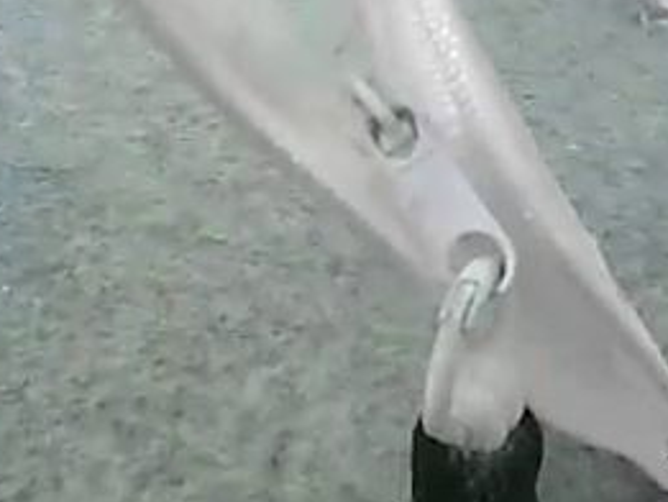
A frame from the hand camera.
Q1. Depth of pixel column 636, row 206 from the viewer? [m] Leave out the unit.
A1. 0.372

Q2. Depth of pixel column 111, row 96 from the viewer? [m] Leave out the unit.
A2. 0.418

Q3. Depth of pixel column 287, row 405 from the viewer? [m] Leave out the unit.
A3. 0.298

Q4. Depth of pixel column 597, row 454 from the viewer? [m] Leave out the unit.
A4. 0.280

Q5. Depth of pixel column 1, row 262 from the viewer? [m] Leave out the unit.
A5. 0.345

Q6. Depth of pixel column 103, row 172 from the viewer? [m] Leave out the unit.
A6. 0.380

